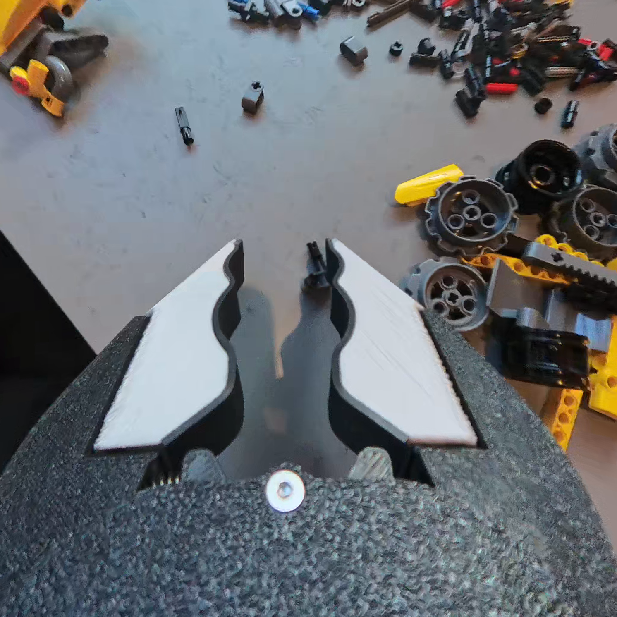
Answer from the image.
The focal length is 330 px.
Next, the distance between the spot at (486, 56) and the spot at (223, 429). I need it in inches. 9.3 in
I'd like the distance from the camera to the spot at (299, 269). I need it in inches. 6.3 in
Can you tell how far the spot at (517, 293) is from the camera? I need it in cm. 15.9 cm
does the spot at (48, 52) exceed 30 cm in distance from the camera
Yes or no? no
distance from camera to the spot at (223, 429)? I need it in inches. 2.8 in
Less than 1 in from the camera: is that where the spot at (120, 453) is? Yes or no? no
